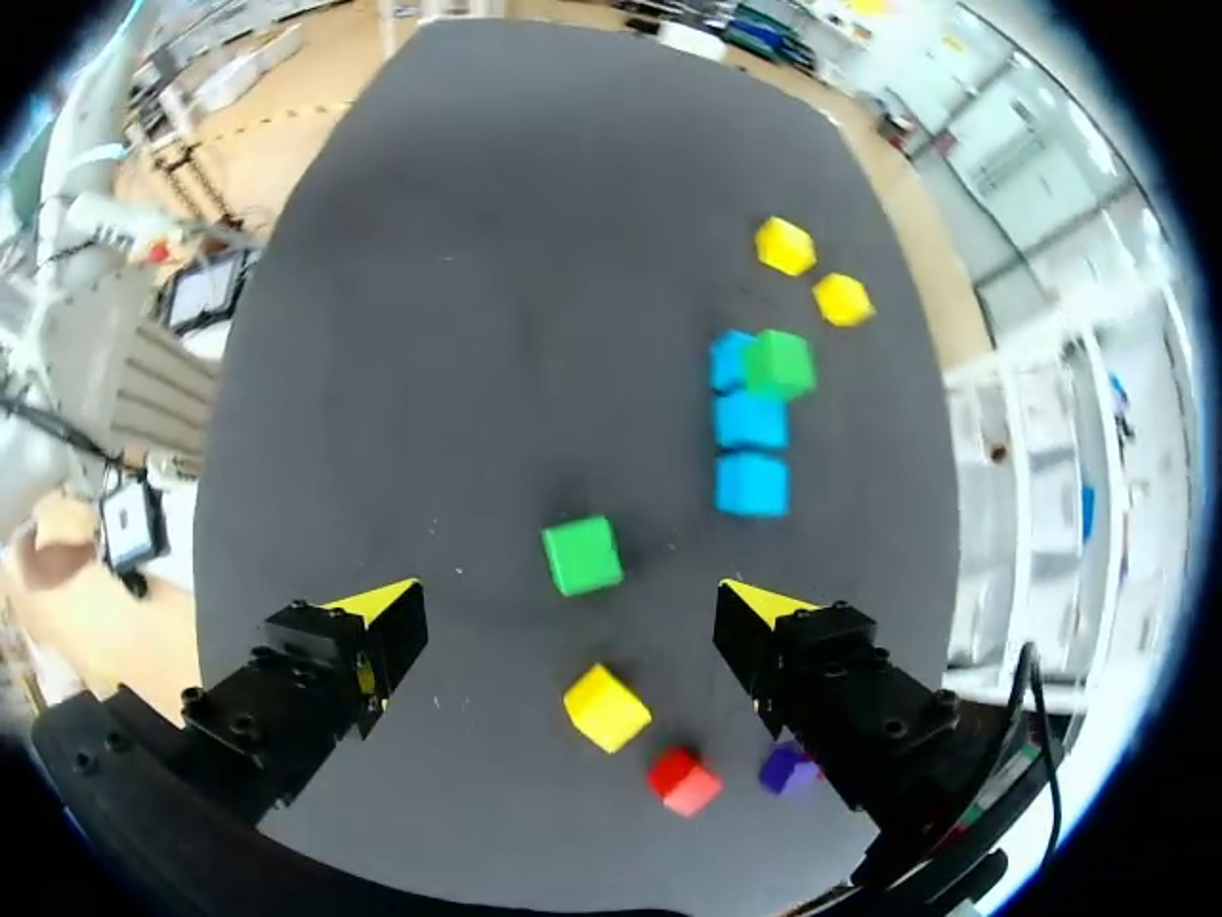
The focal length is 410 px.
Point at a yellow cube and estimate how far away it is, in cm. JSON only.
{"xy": [606, 703], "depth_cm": 16.7}
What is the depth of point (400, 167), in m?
0.238
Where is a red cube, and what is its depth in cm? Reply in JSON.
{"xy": [684, 776], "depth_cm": 16.9}
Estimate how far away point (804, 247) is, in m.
0.261
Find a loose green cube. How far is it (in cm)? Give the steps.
Position in the image: (579, 554)
Opposite edges: (548, 565), (618, 546)
Size in pixels = sqrt((618 - 548)**2 + (565 - 546)**2) = 73 px
True size ~ 3.4 cm
Distance from the camera = focal length * true size / size in pixels = 410 * 3.4 / 73 = 19.1 cm
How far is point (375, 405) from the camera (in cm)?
20.4
